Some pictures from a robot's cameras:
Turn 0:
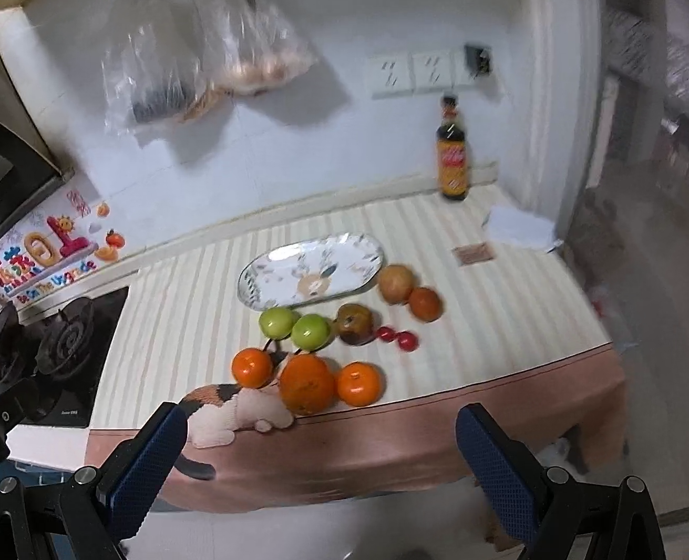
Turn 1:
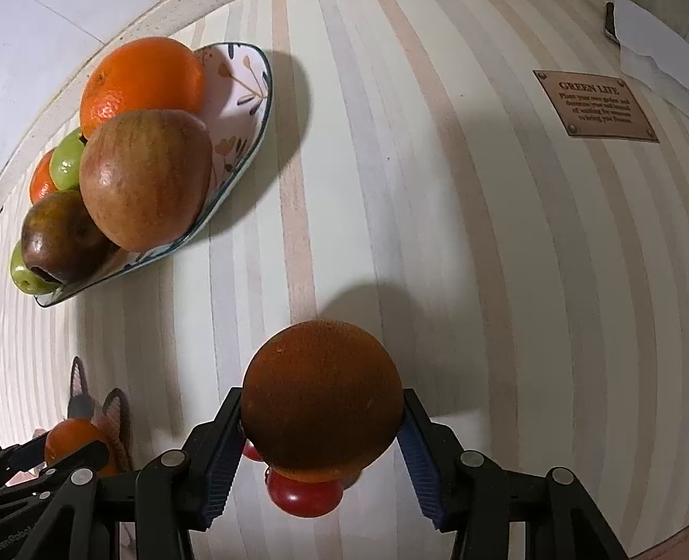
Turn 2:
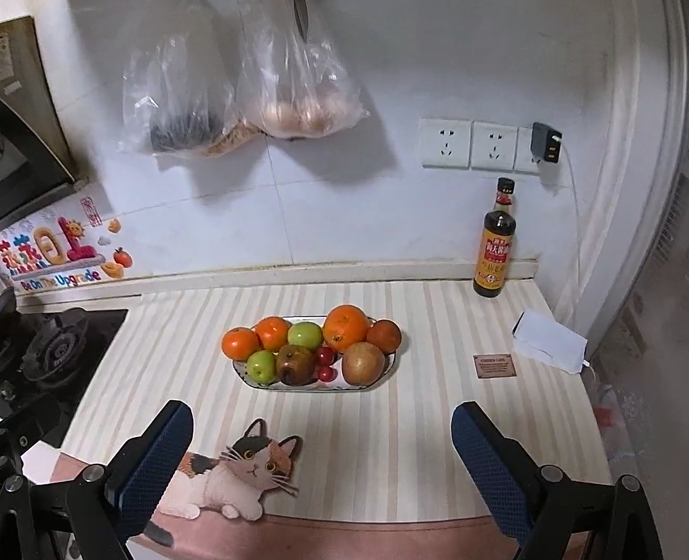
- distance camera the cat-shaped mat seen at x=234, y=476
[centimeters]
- About 38.8 cm
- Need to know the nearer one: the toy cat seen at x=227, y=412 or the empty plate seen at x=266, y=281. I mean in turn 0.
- The toy cat
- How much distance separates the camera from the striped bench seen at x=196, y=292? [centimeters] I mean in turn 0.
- About 66.1 cm
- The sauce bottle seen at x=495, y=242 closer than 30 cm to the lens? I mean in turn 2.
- No
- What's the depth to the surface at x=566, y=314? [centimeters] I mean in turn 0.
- About 46.4 cm
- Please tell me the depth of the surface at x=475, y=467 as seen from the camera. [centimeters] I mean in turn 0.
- About 8.8 cm
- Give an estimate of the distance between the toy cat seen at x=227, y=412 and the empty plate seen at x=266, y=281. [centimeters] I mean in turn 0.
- About 26.9 cm
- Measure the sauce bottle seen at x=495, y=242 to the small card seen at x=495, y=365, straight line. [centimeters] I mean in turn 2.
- About 22.2 cm
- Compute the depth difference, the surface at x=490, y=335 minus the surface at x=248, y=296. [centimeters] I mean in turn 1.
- About -3.2 cm
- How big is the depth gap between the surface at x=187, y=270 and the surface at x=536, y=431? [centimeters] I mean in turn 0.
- About 33.1 cm
